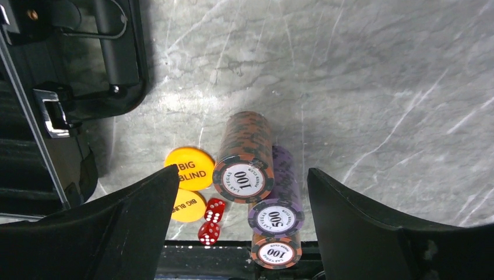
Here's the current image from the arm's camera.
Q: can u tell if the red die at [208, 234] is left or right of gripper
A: Left
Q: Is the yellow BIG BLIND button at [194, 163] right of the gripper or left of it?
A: Left
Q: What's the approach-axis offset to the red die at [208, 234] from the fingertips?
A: 1.2 centimeters
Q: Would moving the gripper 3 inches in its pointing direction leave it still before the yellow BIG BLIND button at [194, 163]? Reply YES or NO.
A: NO
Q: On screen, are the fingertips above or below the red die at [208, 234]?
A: Above
